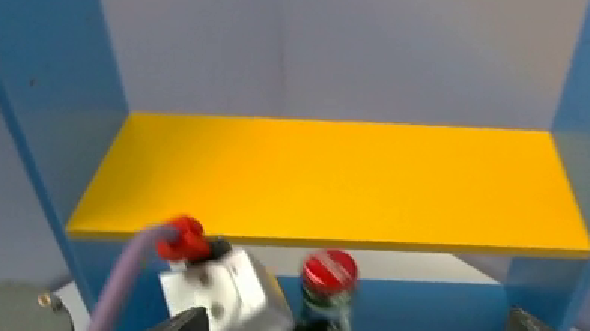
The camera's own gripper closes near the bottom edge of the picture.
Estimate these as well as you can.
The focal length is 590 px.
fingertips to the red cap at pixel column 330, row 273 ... 133 millimeters
